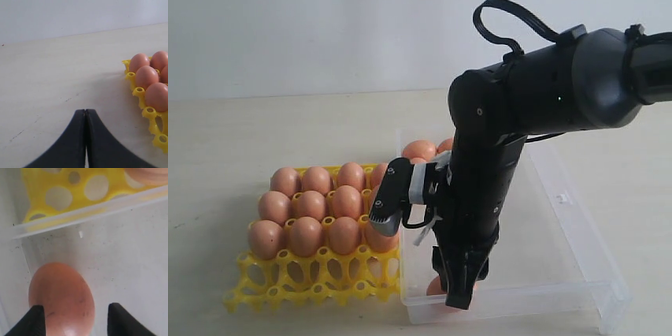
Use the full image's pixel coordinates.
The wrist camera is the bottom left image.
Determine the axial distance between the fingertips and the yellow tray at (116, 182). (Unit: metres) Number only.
0.023
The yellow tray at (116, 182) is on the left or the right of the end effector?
right
